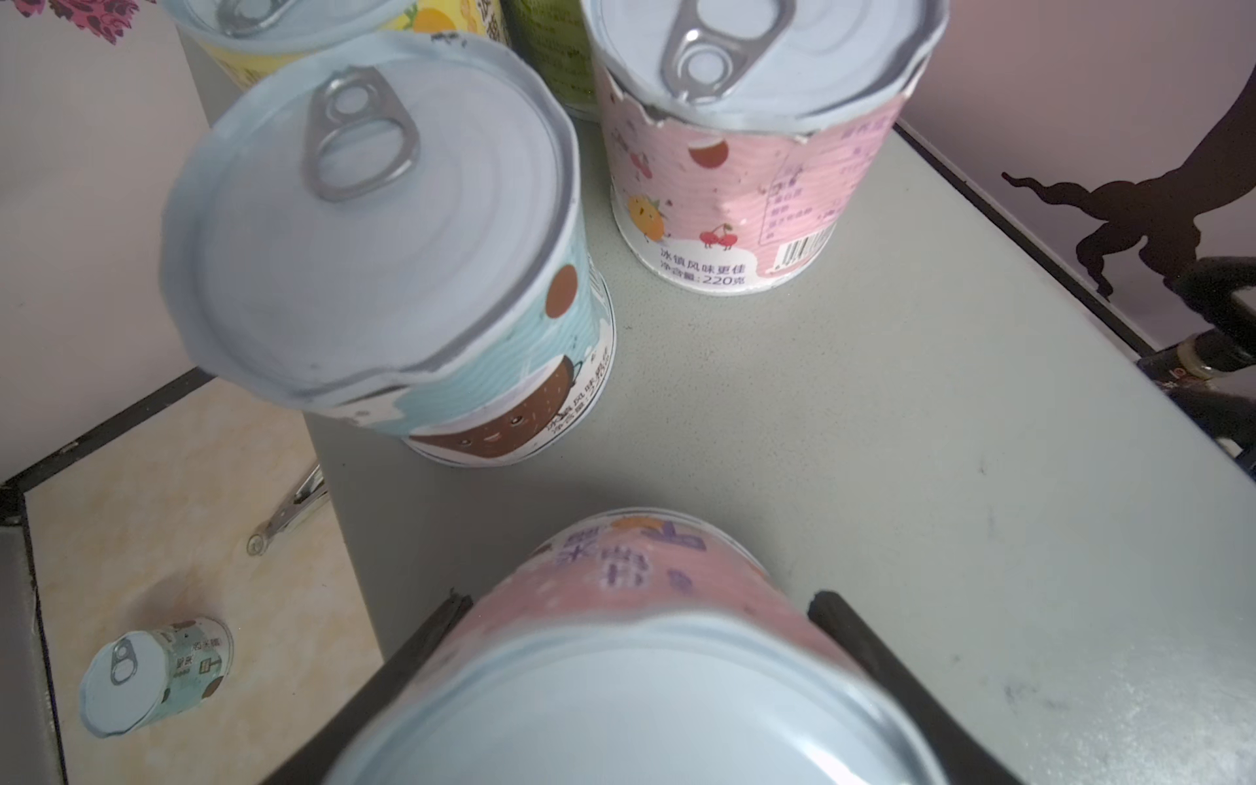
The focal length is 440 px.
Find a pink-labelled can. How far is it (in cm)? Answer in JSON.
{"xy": [752, 104], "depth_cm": 8.3}
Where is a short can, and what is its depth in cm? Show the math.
Location: (381, 282)
Opposite edges: (342, 418), (477, 37)
Size in pixels = sqrt((477 - 342)**2 + (418 - 37)**2) = 404 px
Physical size ~ 7.4 cm
Depth = focal length * physical size / size in pixels = 440 * 7.4 / 404 = 8.1 cm
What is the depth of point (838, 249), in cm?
13.8
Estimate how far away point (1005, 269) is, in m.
0.133
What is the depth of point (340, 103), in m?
0.087
